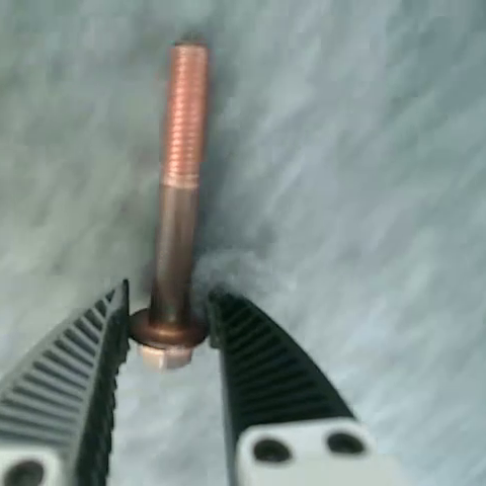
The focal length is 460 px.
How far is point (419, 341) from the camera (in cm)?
14.4
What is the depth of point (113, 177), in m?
0.119
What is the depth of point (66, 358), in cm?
9.8
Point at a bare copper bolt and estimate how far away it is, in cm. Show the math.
Pixel: (165, 328)
Edge pixels: (168, 368), (171, 49)
Apparent size = sqrt((171 - 168)**2 + (368 - 49)**2) = 319 px
True size ~ 7.9 cm
Distance from the camera = focal length * true size / apparent size = 460 * 7.9 / 319 = 11.4 cm
